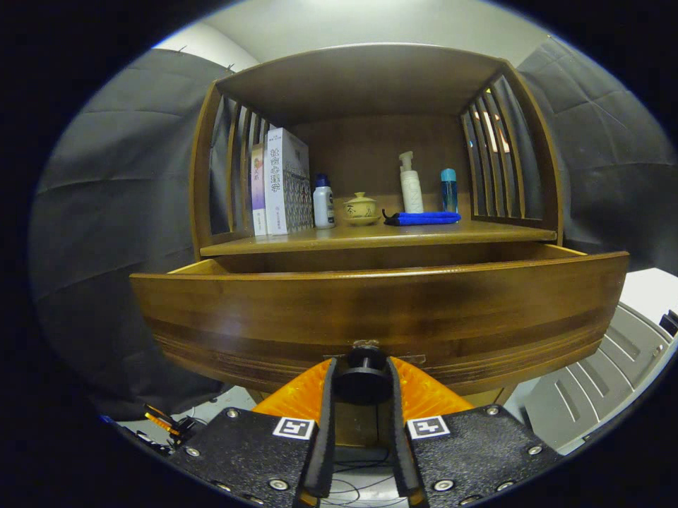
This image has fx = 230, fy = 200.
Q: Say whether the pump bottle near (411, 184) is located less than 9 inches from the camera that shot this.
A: no
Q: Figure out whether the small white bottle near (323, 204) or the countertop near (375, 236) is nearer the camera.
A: the countertop
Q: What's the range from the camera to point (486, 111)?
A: approx. 330 millimeters
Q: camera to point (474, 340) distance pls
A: approx. 127 millimeters
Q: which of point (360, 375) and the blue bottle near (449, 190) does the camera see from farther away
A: the blue bottle near (449, 190)
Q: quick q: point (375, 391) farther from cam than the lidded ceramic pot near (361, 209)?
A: no
